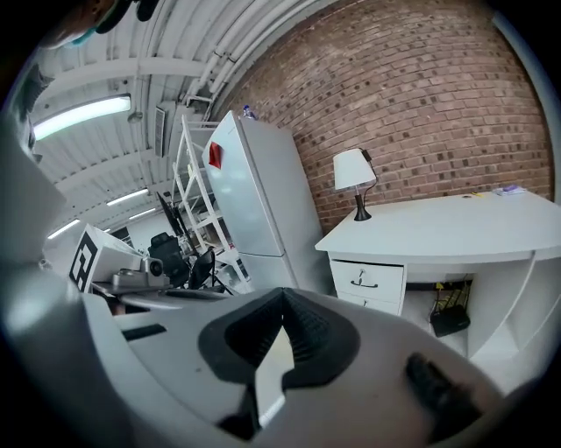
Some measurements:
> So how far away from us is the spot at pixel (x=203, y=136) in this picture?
Roughly 1.119 m
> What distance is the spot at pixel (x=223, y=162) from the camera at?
Roughly 0.747 m
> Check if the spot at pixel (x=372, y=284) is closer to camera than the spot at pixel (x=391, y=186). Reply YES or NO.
YES
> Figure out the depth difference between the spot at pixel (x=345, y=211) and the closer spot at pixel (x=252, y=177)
Roughly 0.364 m
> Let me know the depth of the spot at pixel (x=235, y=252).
Roughly 1.189 m
